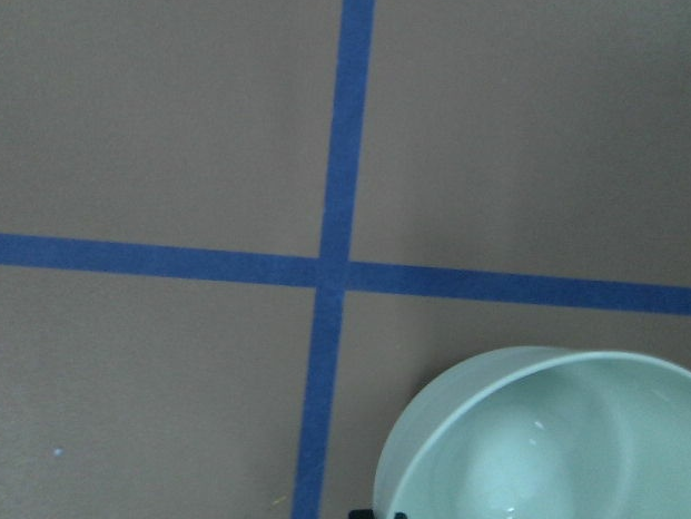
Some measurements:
point (405, 182) depth value - 17.4 centimeters
depth of point (372, 323) - 18.0 centimeters
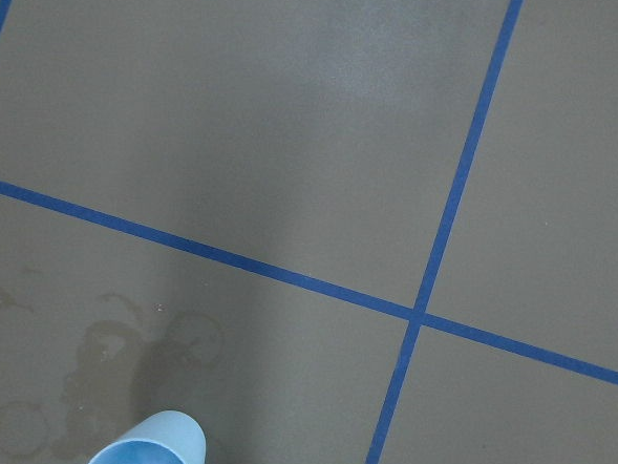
point (82, 355) depth value - 38.5 centimeters
depth of point (509, 359) - 39.3 centimeters
